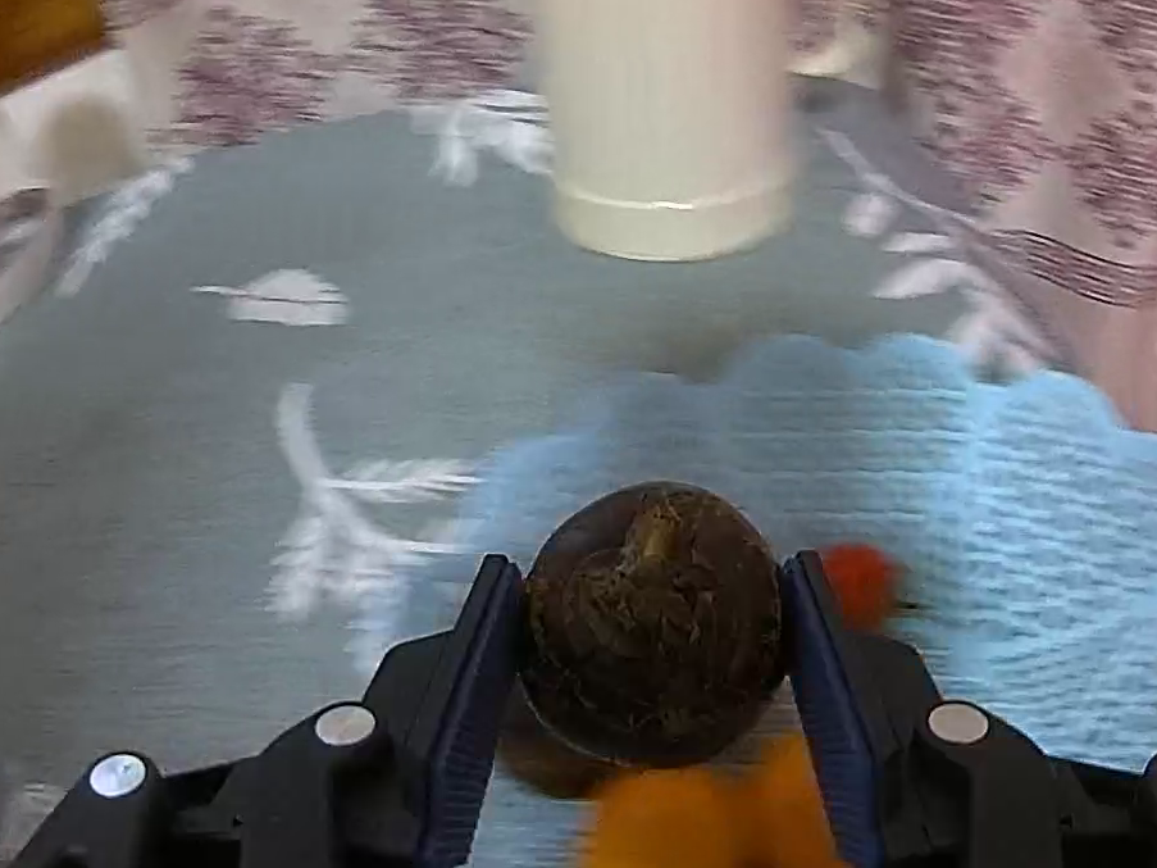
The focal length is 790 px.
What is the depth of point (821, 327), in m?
0.303
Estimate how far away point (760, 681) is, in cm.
10.3
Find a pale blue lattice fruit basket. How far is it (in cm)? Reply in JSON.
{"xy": [1082, 589], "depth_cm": 18.7}
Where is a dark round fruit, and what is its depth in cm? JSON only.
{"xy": [655, 658], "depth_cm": 10.0}
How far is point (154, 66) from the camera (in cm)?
46.8
